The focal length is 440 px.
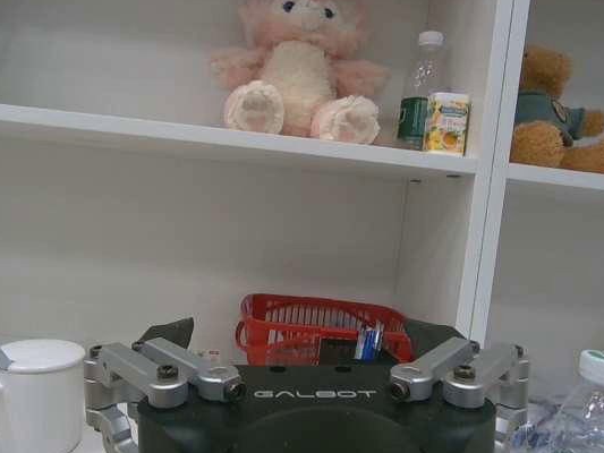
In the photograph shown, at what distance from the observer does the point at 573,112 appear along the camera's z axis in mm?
685

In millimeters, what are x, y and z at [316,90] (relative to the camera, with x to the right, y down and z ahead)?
(19, -183, 595)

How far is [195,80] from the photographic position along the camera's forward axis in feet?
2.348

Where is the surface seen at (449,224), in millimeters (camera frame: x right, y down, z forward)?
(189, -2, 583)

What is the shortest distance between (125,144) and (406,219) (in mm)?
453

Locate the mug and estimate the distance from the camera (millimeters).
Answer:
[25,401], 390 millimeters

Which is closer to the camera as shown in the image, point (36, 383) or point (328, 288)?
point (36, 383)

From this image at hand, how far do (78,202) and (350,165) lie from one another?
0.451 metres

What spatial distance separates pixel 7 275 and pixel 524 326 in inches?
35.03

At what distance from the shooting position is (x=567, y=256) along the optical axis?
2.612 feet

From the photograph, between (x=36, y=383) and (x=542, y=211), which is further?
(x=542, y=211)

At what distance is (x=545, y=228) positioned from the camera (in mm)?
789

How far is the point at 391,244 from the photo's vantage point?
2.507 feet

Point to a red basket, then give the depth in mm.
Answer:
(323,331), 564 mm

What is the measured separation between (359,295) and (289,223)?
0.563ft

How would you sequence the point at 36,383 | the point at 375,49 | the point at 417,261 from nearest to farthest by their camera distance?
the point at 36,383
the point at 417,261
the point at 375,49

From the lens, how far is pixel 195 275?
735 millimetres

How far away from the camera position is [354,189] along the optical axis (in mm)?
752

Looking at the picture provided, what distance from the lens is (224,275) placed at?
739 millimetres
